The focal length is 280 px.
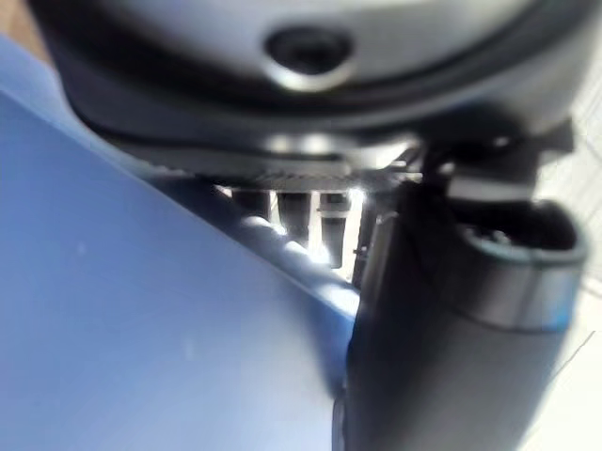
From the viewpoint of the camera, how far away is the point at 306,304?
3.53 inches

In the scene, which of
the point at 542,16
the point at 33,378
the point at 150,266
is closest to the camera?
the point at 542,16

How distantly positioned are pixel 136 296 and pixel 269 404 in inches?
2.16

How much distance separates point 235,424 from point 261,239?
0.204ft

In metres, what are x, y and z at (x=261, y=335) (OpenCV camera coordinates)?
(-0.016, 0.029, 0.089)

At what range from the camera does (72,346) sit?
11.0cm

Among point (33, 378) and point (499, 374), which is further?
point (33, 378)

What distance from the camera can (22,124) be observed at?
6.1 cm

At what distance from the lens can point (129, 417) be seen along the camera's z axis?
0.390ft

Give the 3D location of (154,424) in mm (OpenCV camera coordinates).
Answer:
(-50, 57, 89)

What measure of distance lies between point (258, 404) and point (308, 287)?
0.141 feet

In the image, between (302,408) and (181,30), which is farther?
(302,408)

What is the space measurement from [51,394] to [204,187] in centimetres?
10.9

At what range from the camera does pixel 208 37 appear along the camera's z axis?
0.041 meters

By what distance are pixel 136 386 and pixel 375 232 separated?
0.386ft

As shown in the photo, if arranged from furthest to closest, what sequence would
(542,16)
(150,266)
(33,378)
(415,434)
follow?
1. (33,378)
2. (150,266)
3. (415,434)
4. (542,16)

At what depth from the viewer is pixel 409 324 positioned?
5.3cm

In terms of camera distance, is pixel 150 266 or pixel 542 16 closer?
pixel 542 16

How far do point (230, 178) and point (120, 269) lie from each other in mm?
40

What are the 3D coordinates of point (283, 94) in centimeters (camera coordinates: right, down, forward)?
(-0.5, -2.5, 4.7)

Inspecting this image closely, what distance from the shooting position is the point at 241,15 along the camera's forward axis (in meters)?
0.039

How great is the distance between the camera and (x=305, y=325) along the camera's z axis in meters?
0.090

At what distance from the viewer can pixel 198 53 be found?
0.140 ft
